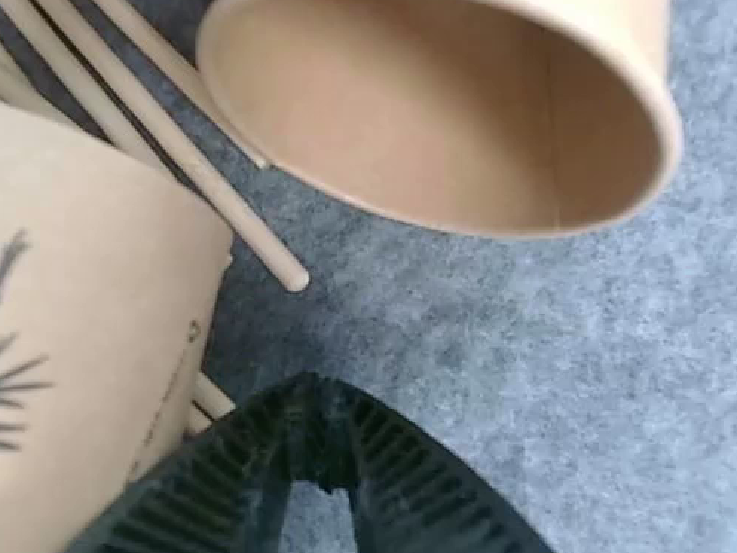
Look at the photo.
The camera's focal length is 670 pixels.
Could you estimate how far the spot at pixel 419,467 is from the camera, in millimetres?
101mm.
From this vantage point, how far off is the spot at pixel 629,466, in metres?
0.132m.
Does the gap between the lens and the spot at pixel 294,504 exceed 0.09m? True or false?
True.
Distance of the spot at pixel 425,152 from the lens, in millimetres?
132mm.
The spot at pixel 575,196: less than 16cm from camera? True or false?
True.
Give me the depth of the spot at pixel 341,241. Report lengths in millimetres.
139mm.
